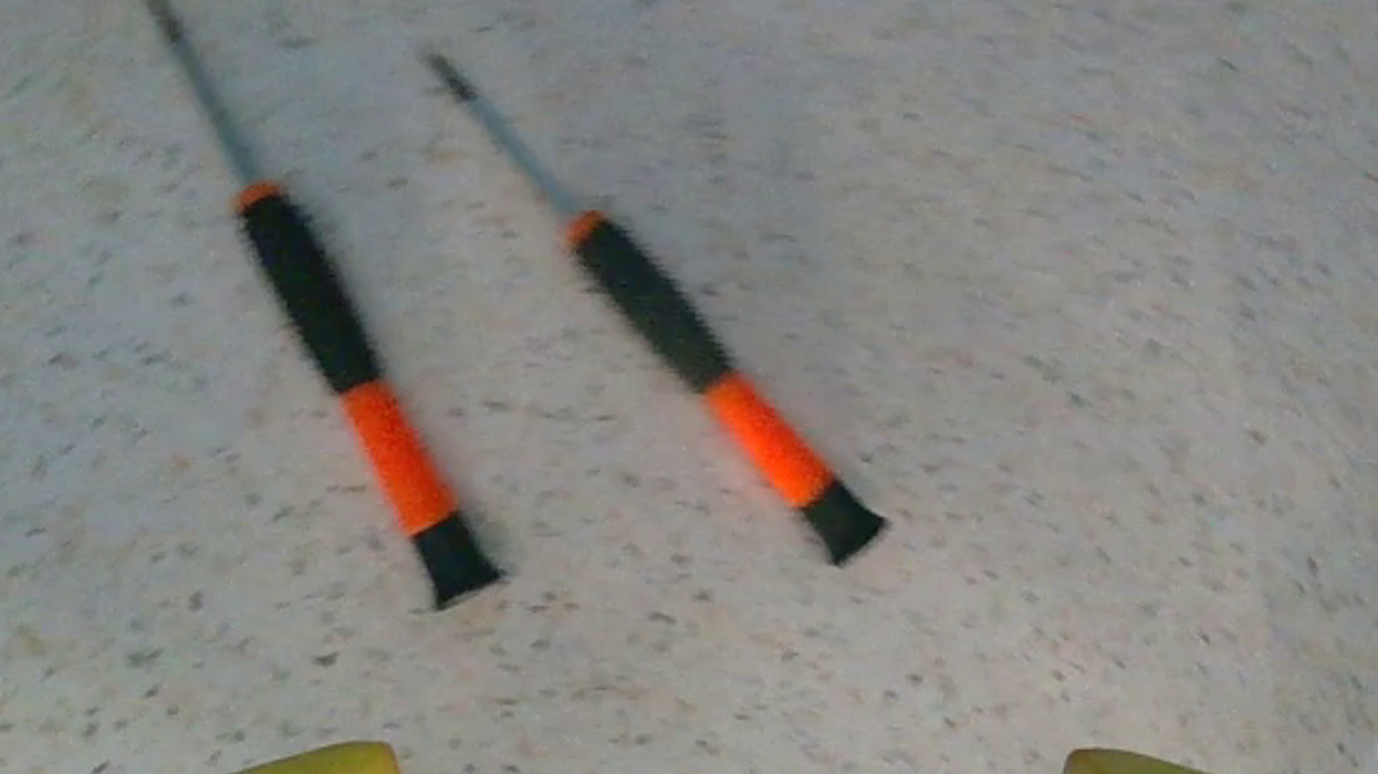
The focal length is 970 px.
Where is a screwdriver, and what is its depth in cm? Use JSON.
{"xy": [619, 263], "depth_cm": 20.7}
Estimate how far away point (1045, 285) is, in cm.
23.6
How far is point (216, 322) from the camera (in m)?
0.201
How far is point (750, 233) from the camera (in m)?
0.224
